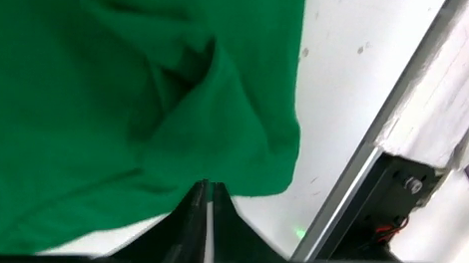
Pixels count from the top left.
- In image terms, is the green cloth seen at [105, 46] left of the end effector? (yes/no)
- Yes.
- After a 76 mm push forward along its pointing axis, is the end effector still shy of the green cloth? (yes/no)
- No.
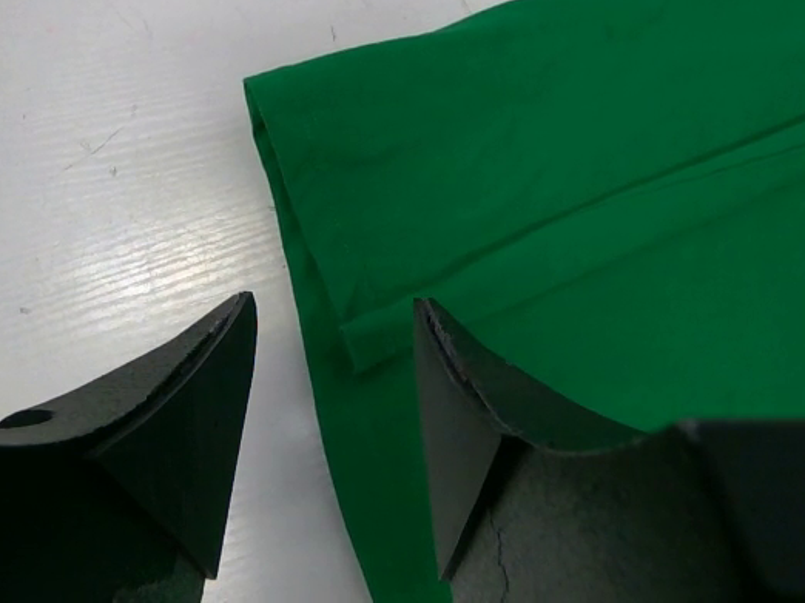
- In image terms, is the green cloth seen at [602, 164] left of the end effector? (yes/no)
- No.
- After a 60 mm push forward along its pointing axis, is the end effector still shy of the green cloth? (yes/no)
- Yes.
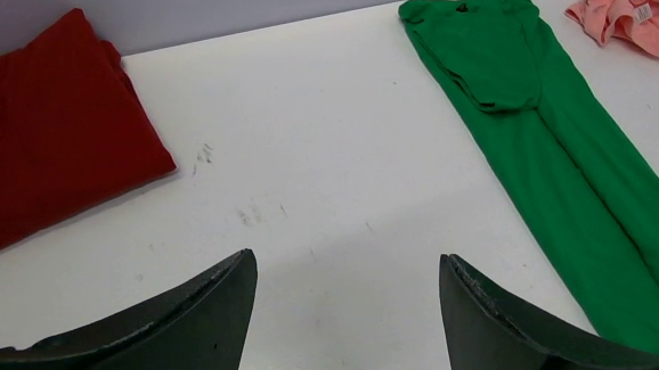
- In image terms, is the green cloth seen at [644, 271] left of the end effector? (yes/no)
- No.
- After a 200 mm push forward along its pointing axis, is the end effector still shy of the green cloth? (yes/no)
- No.
